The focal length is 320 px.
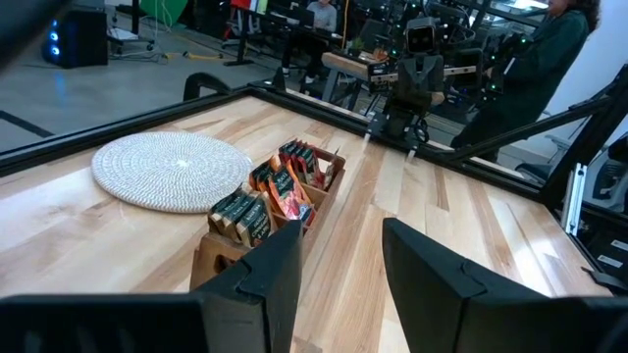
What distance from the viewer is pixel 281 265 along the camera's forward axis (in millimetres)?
72

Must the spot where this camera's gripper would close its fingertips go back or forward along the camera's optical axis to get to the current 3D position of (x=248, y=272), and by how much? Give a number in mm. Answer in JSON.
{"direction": "back", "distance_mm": 41}

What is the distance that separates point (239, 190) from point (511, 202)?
0.595 metres

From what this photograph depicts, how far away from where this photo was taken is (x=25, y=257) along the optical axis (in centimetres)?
24.9

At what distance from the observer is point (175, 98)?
282.9 centimetres

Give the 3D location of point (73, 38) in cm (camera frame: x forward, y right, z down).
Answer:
(277.0, -214.0, -124.1)

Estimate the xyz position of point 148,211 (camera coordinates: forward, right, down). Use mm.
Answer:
(333, -176, 33)

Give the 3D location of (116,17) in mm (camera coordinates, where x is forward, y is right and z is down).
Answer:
(3964, -2518, -2048)

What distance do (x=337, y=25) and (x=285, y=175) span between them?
3897 millimetres

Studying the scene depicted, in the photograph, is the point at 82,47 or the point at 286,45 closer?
the point at 82,47

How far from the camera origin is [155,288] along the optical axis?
0.259m

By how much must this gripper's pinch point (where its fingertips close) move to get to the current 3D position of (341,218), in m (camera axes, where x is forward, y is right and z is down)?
(0.318, 0.025, 0.033)

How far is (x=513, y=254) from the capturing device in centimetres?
46.8

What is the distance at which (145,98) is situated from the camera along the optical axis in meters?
2.644

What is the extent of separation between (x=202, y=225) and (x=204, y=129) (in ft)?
0.832

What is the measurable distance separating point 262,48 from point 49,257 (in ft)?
15.798

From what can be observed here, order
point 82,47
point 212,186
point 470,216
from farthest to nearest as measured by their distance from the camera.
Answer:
point 82,47 > point 470,216 > point 212,186

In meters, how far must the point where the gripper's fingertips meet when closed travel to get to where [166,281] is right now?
0.219

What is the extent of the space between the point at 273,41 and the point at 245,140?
14.507ft

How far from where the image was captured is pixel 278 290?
0.068 meters

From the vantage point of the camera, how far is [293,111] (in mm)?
771

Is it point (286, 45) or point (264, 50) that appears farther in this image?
point (264, 50)

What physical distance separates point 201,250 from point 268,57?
4842 mm

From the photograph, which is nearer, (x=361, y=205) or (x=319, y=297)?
(x=319, y=297)

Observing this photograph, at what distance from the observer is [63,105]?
7.137 feet

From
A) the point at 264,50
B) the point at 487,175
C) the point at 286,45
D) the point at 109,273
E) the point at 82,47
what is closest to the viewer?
the point at 109,273

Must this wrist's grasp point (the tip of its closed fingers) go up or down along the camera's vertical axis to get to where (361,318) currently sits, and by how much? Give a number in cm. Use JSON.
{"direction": "down", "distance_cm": 10.8}
